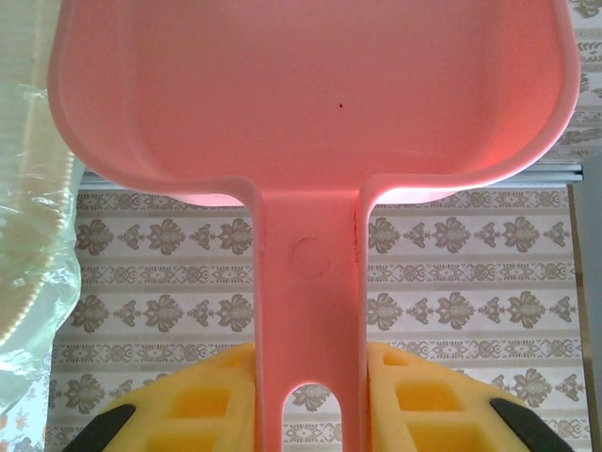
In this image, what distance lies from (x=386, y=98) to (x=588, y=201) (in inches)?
38.73

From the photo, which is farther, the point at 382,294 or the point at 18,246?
the point at 382,294

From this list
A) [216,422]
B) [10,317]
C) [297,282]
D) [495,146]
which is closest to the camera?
[216,422]

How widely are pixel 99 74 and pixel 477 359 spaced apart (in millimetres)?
733

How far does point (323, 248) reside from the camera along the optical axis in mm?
82

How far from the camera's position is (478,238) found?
2.278 feet

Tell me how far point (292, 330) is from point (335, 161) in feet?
0.194

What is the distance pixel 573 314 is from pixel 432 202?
1.091 ft

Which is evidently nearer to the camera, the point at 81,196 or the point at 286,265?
the point at 286,265

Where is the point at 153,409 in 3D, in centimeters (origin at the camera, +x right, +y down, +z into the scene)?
(-2.6, 3.2, 6.3)

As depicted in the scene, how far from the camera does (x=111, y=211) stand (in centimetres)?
69.6

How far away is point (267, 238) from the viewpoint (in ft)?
0.268

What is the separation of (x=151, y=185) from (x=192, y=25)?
70 millimetres

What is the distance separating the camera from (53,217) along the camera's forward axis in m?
0.157

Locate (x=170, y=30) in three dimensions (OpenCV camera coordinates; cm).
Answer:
(-4.5, -6.6, 12.2)

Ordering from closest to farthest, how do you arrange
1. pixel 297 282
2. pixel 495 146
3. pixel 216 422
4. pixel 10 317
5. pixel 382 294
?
pixel 216 422
pixel 297 282
pixel 495 146
pixel 10 317
pixel 382 294

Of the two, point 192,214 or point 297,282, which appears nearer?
point 297,282

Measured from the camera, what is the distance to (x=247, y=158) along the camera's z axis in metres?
0.119

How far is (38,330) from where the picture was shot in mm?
143

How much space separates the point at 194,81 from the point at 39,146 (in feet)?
0.295

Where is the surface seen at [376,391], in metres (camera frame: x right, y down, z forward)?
(0.013, 0.031, 0.068)

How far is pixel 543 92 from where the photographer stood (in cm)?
9.6

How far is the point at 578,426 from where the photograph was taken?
0.653m
